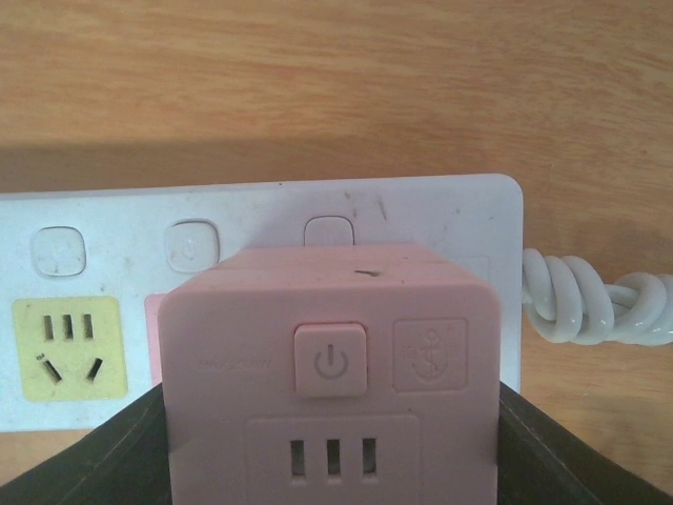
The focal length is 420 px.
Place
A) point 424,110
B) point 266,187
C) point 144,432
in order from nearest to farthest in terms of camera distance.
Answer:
point 144,432 < point 266,187 < point 424,110

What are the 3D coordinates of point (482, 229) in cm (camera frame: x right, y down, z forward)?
(4.5, -0.6, 12.6)

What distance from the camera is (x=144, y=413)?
0.070 metres

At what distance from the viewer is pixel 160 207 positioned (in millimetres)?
124

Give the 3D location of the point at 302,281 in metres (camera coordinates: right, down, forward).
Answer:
(-0.005, 0.006, 0.072)

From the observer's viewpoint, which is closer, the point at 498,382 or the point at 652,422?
the point at 498,382

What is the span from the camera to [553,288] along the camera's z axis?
13.4cm

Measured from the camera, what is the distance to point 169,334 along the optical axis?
68mm

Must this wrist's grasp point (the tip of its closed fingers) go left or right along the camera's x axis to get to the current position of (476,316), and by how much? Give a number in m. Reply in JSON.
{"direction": "right", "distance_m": 0.023}

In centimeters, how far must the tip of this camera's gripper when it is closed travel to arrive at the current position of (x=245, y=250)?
4.9

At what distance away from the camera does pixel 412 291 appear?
0.068 metres

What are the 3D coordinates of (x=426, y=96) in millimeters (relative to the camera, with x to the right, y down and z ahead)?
(34, -55, 149)

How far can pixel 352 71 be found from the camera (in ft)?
0.484

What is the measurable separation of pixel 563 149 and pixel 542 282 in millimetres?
53

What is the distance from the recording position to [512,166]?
0.498ft

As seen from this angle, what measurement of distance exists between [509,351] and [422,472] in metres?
0.073

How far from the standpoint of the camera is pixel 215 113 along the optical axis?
149 millimetres

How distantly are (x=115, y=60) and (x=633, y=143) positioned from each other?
0.628ft

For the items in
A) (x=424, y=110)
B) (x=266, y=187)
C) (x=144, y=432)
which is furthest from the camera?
(x=424, y=110)

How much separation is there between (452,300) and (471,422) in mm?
22

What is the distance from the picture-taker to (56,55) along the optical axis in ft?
0.480

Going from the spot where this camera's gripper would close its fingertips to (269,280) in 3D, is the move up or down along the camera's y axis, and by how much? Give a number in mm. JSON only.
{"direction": "up", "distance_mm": 28}

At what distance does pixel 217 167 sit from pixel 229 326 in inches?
3.82

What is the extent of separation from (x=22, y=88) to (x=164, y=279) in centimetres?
9.3

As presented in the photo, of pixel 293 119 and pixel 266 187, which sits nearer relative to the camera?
pixel 266 187

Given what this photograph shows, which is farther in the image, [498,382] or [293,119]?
[293,119]

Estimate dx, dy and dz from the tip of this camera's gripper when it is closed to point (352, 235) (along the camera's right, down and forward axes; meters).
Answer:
(0.005, -0.038, 0.029)
